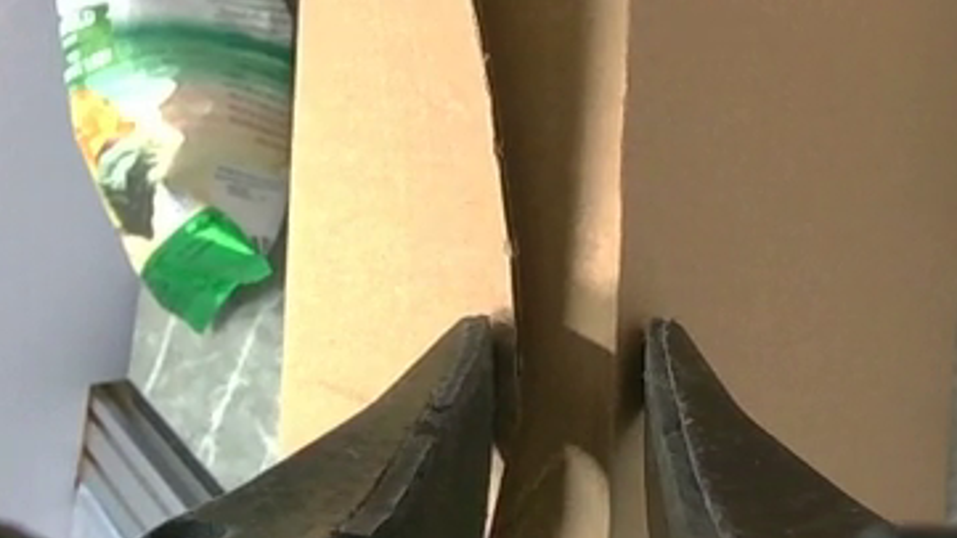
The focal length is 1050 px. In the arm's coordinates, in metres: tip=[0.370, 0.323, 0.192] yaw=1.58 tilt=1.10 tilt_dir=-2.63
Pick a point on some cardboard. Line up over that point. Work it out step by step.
Cardboard: pixel (642, 62)
Where the gripper would land: (569, 346)
Error right in the picture ≈ 0.014 m
Error up in the picture ≈ 0.039 m
Picture right, in the arm's axes = (cos(yaw), sin(yaw)) = (cos(1.58), sin(1.58)) = (-0.009, 1.000)
Picture up, in the arm's axes = (-sin(yaw), cos(yaw)) = (-1.000, -0.009)
Move = error right × picture right + error up × picture up = 0.014 × (-0.009, 1.000) + 0.039 × (-1.000, -0.009) = (-0.039, 0.014) m
New position = tip + move = (0.370, 0.323) + (-0.039, 0.014) = (0.331, 0.337) m
Distance to move = √((-0.039)² + 0.014²) = 0.041 m
Lined up before the move (within 0.02 m)? 0.041 ≥ 0.02, so no
